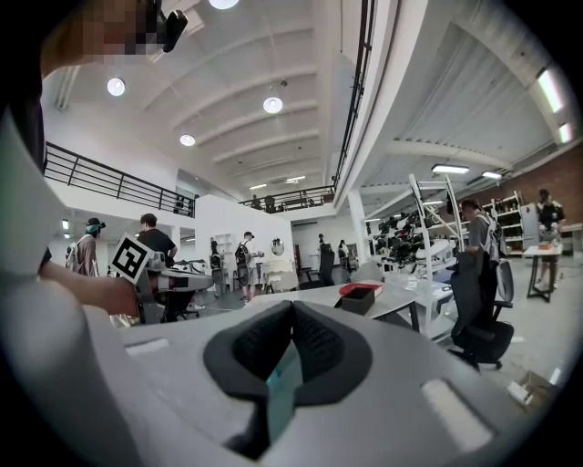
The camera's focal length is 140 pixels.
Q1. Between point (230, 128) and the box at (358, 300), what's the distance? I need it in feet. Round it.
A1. ~23 feet.

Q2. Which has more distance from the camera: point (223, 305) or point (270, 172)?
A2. Point (270, 172).

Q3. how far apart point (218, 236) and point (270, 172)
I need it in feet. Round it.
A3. ~17 feet.

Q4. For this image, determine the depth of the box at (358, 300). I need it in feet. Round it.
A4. ~2 feet.

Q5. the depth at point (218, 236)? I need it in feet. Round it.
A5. ~15 feet.

